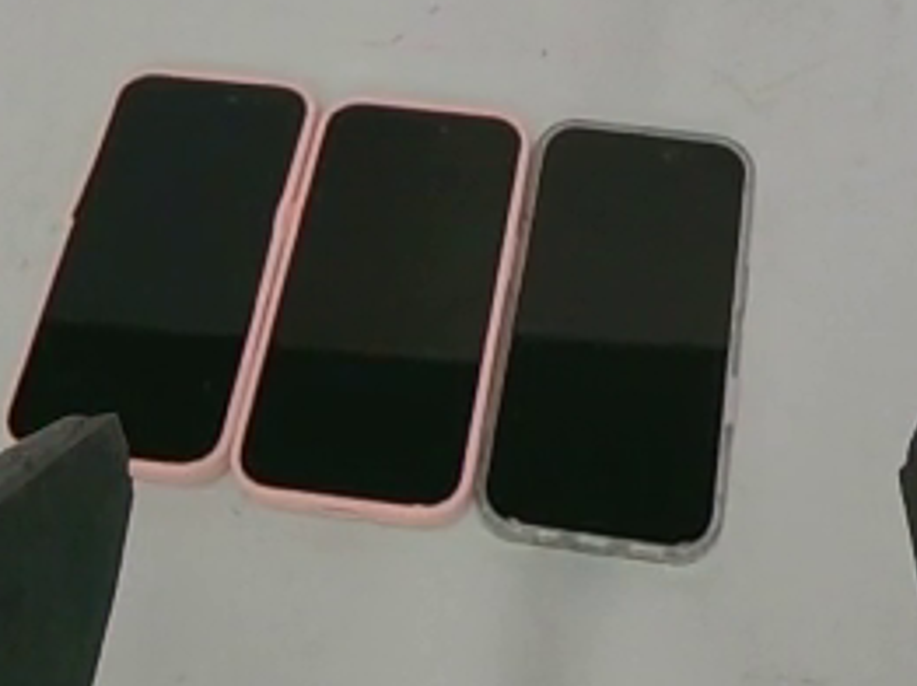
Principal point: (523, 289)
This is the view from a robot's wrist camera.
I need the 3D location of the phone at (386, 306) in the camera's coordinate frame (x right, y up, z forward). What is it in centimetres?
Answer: -4.5, -0.5, 44.9
